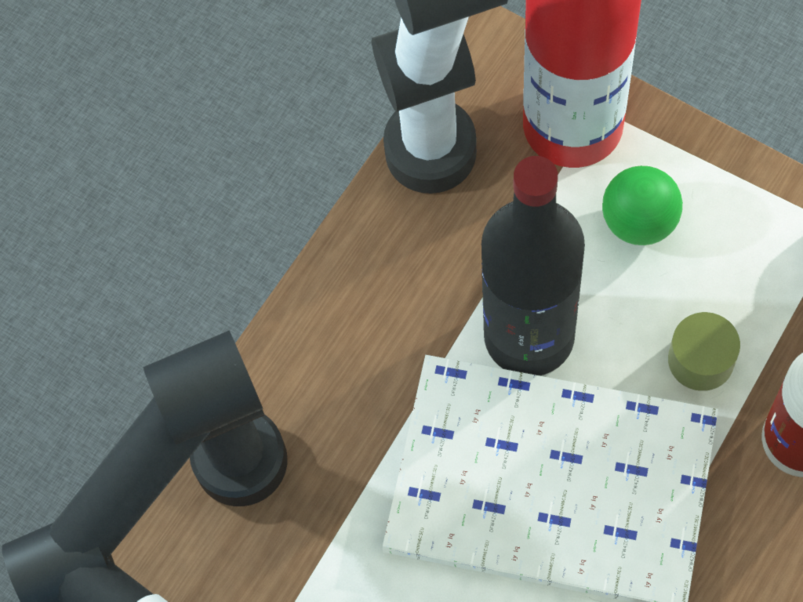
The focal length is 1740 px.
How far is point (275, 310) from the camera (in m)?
1.472
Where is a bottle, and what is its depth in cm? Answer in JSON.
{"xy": [532, 274], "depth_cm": 125.2}
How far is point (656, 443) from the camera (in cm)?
139.3
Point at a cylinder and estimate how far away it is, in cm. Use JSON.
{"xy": [703, 351], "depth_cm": 139.6}
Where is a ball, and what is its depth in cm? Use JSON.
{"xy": [642, 205], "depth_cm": 141.9}
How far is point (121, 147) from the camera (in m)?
2.259
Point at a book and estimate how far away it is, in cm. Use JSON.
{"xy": [552, 482], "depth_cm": 138.5}
